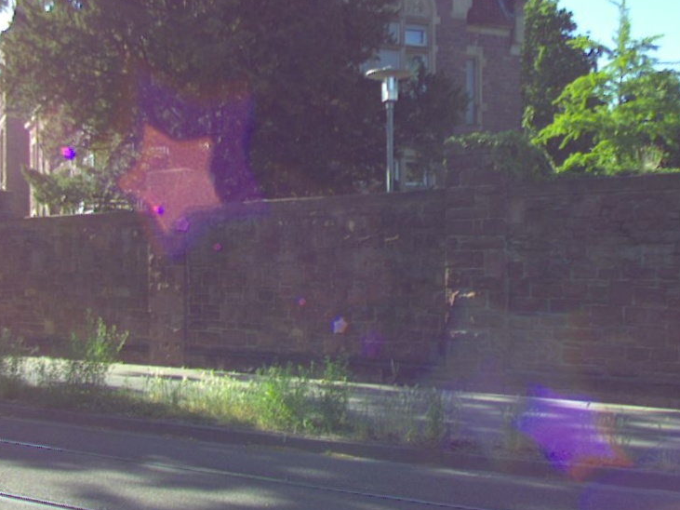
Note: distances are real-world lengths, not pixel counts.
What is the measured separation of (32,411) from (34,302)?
18.6 ft

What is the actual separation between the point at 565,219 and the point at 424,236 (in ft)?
5.51

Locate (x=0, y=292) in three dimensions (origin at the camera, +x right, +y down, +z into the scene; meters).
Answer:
(-5.84, 0.63, 15.47)

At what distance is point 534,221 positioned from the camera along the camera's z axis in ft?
33.9

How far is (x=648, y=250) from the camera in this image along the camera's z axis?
384 inches

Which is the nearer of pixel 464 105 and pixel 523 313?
pixel 523 313

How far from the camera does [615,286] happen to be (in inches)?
391

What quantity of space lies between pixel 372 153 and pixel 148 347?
9.75 metres

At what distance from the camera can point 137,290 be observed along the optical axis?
1364 cm

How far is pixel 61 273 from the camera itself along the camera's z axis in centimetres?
1458

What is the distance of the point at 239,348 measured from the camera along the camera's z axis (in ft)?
41.4

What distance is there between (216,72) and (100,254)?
4161 millimetres

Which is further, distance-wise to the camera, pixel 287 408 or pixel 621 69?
pixel 621 69

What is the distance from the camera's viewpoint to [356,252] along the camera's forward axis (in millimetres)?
11514

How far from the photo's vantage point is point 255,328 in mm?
12424

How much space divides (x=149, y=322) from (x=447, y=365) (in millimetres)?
4869

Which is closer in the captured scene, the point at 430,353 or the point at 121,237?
the point at 430,353

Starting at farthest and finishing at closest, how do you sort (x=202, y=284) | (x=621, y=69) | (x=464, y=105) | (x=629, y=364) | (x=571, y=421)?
(x=621, y=69) > (x=464, y=105) > (x=202, y=284) > (x=629, y=364) > (x=571, y=421)

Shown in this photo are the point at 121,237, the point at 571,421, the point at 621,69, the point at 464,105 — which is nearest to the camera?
the point at 571,421

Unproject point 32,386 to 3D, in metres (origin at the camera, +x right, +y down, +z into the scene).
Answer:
(-3.63, 1.51, 10.62)

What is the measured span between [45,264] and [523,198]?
816cm

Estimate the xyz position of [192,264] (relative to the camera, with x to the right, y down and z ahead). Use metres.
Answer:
(-2.12, 0.13, 13.07)

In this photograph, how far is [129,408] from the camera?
9393 mm
